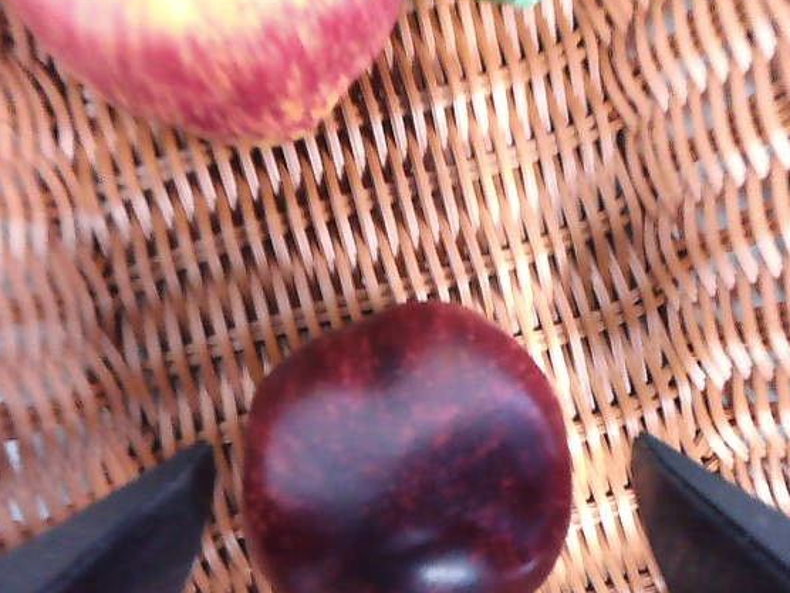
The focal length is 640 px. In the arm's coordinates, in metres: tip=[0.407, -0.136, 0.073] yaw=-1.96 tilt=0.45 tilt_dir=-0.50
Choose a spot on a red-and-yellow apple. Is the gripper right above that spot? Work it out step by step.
Red-and-yellow apple: pixel (223, 46)
Where the gripper would land: (430, 454)
Gap right in the picture ~ -0.033 m
Gap up in the picture ~ 0.067 m
Picture right, in the arm's axes = (cos(yaw), sin(yaw)) = (cos(-1.96), sin(-1.96)) = (-0.379, -0.925)
Picture up, in the arm's axes = (-sin(yaw), cos(yaw)) = (0.925, -0.379)
Move = gap right * picture right + gap up * picture up = -0.033 * (-0.379, -0.925) + 0.067 * (0.925, -0.379) = (0.074, 0.005) m
New position = tip + move = (0.407, -0.136) + (0.074, 0.005) = (0.481, -0.131) m
Distance to move = sqrt(0.074**2 + 0.005**2) = 0.074 m
Lined up (within 0.02 m)? 0.074 >= 0.02, so no
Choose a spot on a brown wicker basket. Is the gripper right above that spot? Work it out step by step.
Brown wicker basket: pixel (621, 167)
Where the gripper would land: (430, 454)
Gap right in the picture ~ 0.051 m
Gap up in the picture ~ 0.066 m
Picture right, in the arm's axes = (cos(yaw), sin(yaw)) = (cos(-1.96), sin(-1.96)) = (-0.379, -0.925)
Picture up, in the arm's axes = (-sin(yaw), cos(yaw)) = (0.925, -0.379)
Move = gap right * picture right + gap up * picture up = 0.051 * (-0.379, -0.925) + 0.066 * (0.925, -0.379) = (0.042, -0.072) m
New position = tip + move = (0.407, -0.136) + (0.042, -0.072) = (0.449, -0.208) m
Distance to move = sqrt(0.042**2 + (-0.072)**2) = 0.083 m
Lined up (within 0.02 m)? 0.083 >= 0.02, so no
